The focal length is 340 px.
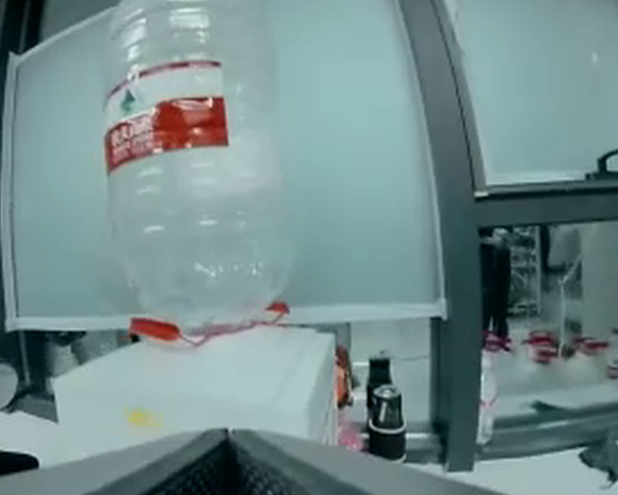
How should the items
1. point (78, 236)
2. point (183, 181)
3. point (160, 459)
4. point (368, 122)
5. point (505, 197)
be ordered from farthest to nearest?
point (78, 236), point (368, 122), point (505, 197), point (183, 181), point (160, 459)

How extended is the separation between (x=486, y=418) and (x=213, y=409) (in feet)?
2.75

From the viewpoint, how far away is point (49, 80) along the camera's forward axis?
1064mm

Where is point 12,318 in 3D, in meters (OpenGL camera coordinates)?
(-1.187, -0.290, -1.057)

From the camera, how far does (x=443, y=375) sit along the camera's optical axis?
2.875ft

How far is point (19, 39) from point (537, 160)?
6.792 ft

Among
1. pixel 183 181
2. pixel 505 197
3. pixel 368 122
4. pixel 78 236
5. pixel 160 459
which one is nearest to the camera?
pixel 160 459

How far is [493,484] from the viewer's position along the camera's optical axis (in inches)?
28.28

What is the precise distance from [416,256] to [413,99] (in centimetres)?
43.1

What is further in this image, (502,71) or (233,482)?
(502,71)

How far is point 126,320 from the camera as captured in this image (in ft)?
3.34

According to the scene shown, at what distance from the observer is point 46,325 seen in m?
1.06

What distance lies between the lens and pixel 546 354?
973 millimetres

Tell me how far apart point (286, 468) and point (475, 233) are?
0.85 m

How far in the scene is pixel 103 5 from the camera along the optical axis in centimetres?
110.7

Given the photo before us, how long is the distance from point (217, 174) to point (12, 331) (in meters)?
1.39

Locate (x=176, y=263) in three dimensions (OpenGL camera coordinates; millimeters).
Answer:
(-136, -17, -337)

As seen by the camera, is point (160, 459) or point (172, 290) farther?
point (172, 290)

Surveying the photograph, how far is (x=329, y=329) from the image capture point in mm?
979

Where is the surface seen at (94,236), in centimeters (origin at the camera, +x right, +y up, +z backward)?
(-73.4, 4.3, -103.7)

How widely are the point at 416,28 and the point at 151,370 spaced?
991mm

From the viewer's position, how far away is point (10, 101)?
106.9 centimetres
